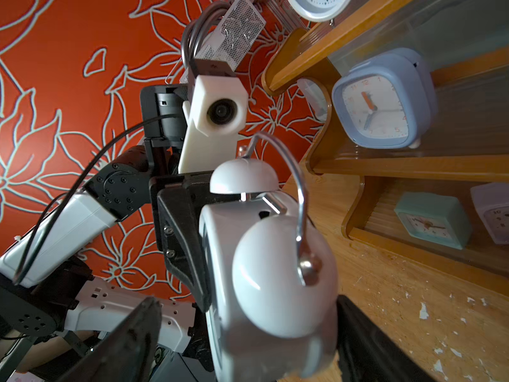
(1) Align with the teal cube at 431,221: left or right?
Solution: Right.
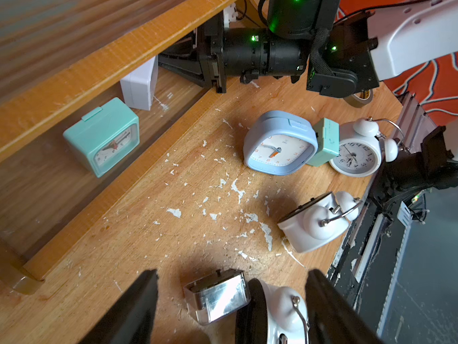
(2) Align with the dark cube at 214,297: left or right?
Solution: Left.
